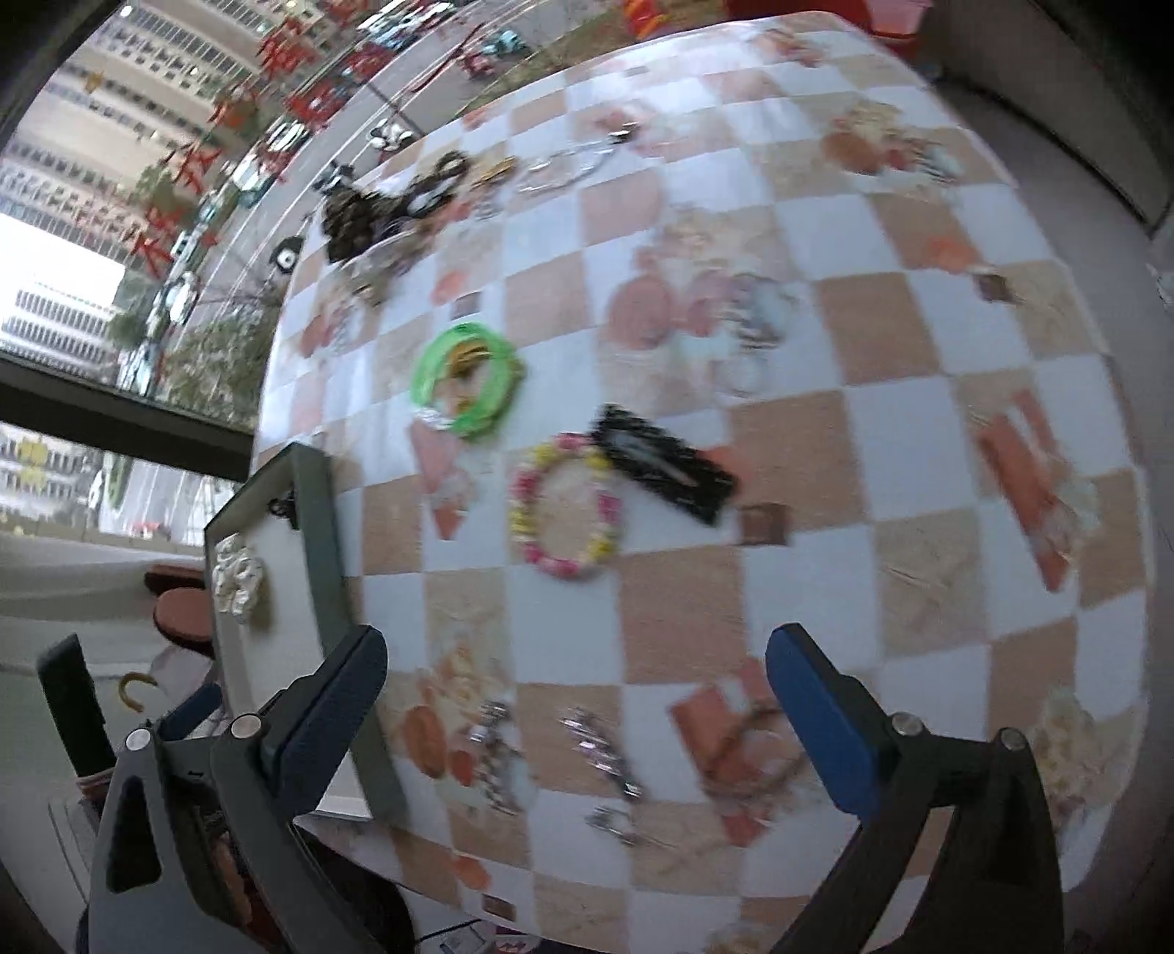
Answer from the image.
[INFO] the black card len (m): 0.079
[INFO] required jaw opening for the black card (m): 0.030
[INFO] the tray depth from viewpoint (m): 0.308
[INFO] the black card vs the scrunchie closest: black card
